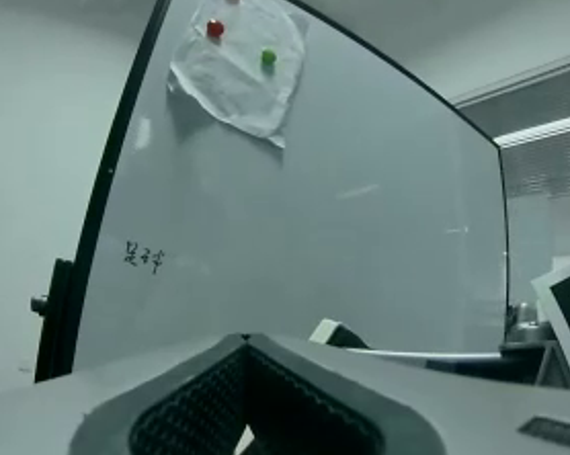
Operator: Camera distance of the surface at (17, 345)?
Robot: 1398 mm
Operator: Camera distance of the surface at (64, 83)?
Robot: 1647 mm
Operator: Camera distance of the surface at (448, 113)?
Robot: 823 mm
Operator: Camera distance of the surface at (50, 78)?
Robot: 1580 mm
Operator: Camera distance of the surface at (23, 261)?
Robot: 1465 mm
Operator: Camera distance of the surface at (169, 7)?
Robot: 382 mm
